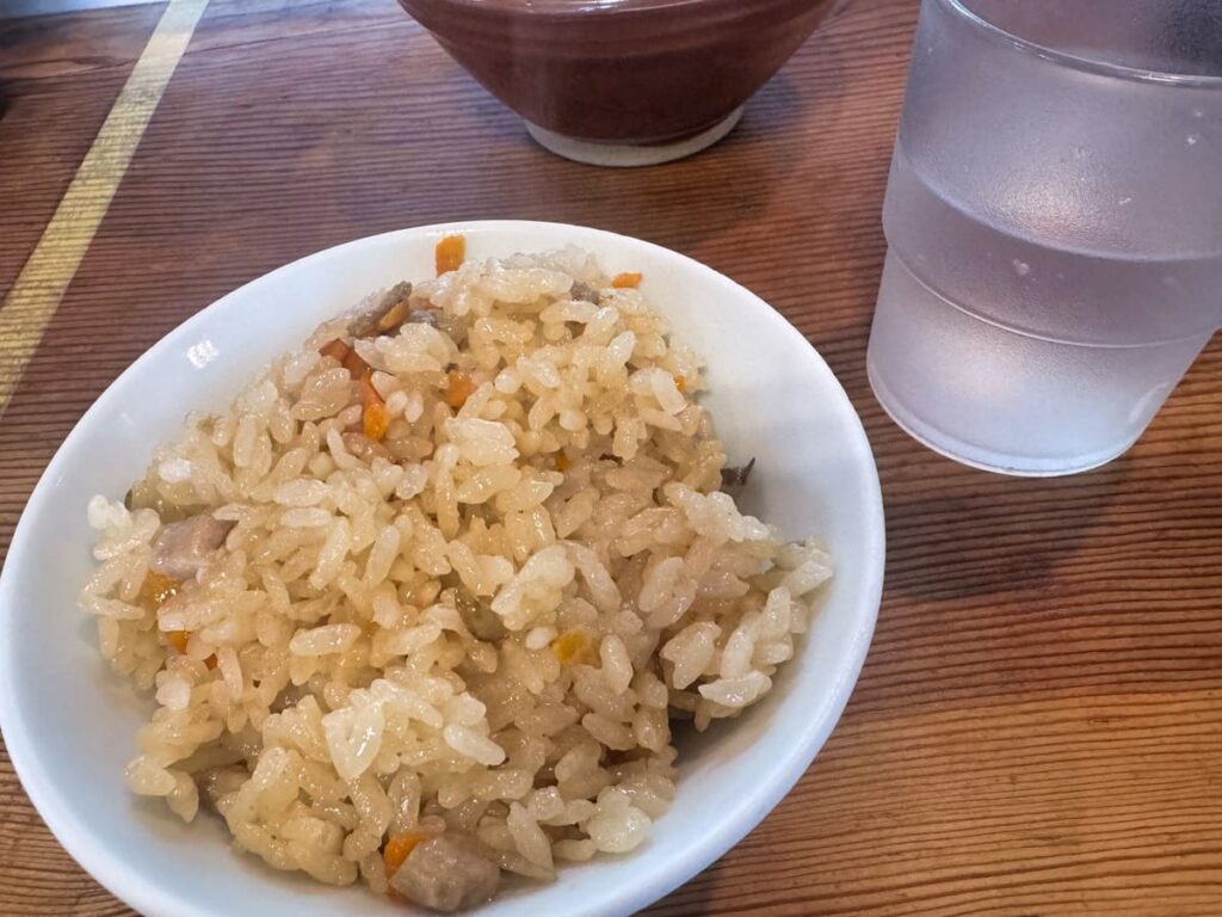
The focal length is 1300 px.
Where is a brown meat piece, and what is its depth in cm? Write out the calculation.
Position in the image: (393, 313)
Endpoints: (349, 328), (430, 309)
Span in pixels = sqrt((430 - 349)^2 + (328 - 309)^2) = 83 px
True span ≈ 1.4 cm
Depth = focal length * true span / span in pixels = 1300 * 1.4 / 83 = 21.9 cm
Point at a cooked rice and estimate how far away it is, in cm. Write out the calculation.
Position in the image: (454, 584)
Endpoints: (142, 731), (722, 462)
Span in pixels = sqrt((722 - 142)^2 + (731 - 462)^2) = 639 px
True span ≈ 9.3 cm
Depth = focal length * true span / span in pixels = 1300 * 9.3 / 639 = 18.9 cm
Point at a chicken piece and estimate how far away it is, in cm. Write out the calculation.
Position in the image: (187, 546)
Endpoints: (153, 568), (233, 522)
Span in pixels = sqrt((233 - 153)^2 + (568 - 522)^2) = 92 px
True span ≈ 1.4 cm
Depth = focal length * true span / span in pixels = 1300 * 1.4 / 92 = 19.8 cm
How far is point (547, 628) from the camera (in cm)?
18.6
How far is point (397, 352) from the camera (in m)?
0.204
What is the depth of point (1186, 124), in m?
0.195
